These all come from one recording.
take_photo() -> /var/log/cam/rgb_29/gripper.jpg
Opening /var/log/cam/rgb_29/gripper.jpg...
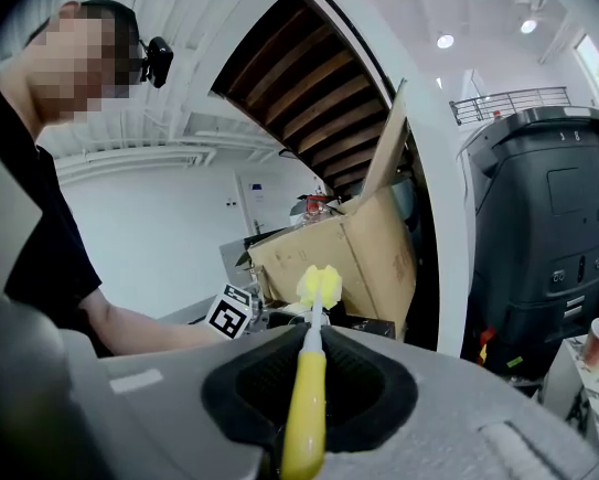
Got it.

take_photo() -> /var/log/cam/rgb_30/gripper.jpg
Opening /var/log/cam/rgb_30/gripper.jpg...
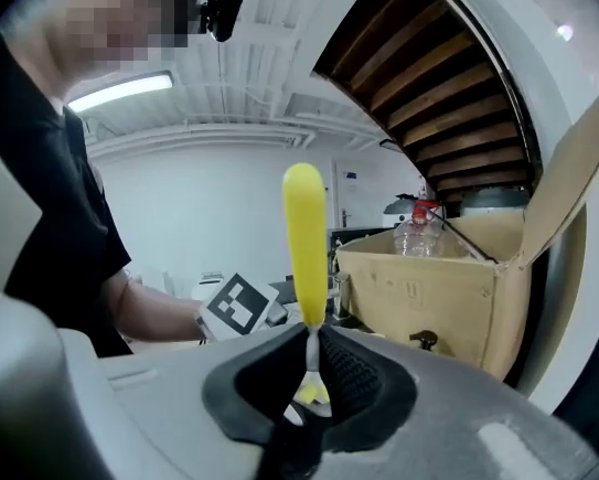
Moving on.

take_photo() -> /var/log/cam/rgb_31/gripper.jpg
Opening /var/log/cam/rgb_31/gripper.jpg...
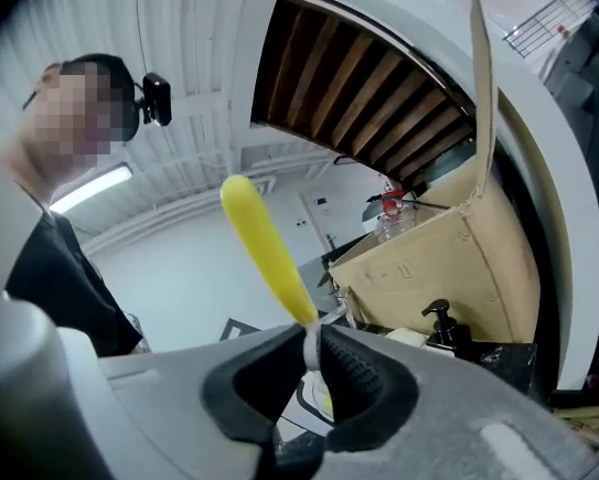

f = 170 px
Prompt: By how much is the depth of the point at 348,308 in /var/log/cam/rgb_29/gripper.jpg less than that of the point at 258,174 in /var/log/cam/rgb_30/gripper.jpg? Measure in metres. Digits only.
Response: 1.99

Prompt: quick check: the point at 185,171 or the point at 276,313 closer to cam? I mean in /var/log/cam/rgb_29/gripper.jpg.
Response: point at 276,313

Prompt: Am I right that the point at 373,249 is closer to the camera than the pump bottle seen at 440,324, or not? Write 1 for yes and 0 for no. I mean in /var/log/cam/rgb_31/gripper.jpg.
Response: 0

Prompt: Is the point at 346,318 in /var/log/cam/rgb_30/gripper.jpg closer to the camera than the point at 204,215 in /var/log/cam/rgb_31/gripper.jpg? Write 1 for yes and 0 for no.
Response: 1

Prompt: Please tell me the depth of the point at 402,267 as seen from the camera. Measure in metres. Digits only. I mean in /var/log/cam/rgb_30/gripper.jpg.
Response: 0.29

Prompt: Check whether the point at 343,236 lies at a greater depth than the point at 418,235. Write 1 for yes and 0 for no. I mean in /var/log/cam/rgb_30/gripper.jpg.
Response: 1

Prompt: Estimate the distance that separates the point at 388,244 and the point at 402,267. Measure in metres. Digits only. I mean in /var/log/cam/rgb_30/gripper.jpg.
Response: 0.48

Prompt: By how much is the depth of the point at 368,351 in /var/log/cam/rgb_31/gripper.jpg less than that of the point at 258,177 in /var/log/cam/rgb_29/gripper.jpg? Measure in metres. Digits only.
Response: 3.05

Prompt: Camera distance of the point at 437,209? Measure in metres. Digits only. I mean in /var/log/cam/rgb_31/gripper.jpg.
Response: 0.42

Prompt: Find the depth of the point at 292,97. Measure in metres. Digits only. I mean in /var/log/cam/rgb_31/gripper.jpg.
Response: 1.35

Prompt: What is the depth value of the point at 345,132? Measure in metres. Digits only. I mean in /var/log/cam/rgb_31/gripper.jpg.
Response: 1.55

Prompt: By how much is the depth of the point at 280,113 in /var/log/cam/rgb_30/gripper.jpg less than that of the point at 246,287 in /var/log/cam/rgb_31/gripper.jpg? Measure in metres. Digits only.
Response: 0.60

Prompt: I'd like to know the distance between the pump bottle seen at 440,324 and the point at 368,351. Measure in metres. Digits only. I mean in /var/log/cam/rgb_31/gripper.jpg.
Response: 0.29

